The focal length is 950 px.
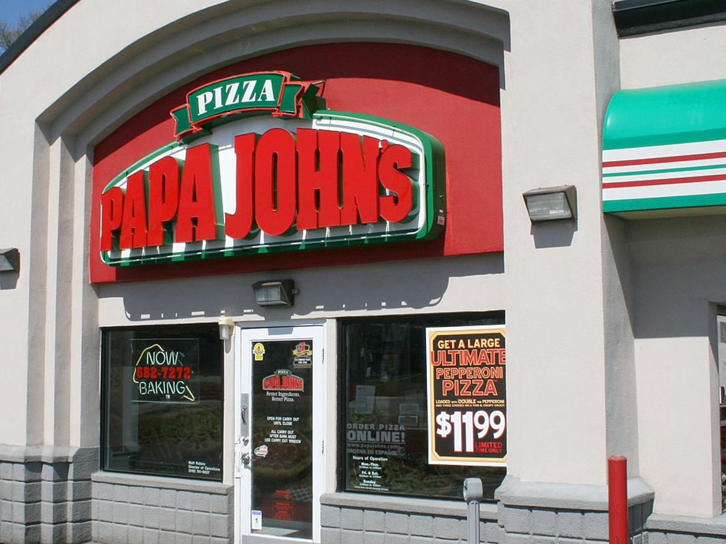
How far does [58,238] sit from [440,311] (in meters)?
4.95

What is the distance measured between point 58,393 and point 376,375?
4.15 m

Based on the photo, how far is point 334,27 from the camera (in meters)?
9.36

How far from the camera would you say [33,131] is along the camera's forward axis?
36.5 ft

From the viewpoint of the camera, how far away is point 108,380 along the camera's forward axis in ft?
36.4

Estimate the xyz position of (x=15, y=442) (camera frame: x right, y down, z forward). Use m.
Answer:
(-4.00, 1.97, 10.89)

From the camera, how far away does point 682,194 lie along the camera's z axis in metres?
6.88

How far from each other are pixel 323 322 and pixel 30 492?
4.15 metres

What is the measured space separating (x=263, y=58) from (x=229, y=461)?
423 centimetres

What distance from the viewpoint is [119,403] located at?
36.2 ft

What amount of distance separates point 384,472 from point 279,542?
58.2 inches

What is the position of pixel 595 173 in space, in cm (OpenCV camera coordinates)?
(176, -75, 720)

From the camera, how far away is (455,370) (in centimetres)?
839

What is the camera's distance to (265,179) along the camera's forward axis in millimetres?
9214

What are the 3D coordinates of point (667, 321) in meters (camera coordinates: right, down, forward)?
(2.40, 0.39, 7.52)

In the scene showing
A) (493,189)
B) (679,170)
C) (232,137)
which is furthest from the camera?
(232,137)

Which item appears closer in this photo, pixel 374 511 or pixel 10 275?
pixel 374 511

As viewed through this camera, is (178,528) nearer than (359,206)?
No

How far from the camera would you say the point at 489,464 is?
8.12 m

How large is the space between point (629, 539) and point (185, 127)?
6064 millimetres

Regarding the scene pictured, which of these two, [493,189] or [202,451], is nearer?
[493,189]

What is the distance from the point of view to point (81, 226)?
11194 millimetres

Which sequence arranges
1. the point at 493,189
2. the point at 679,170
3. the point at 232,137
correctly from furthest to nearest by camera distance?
1. the point at 232,137
2. the point at 493,189
3. the point at 679,170
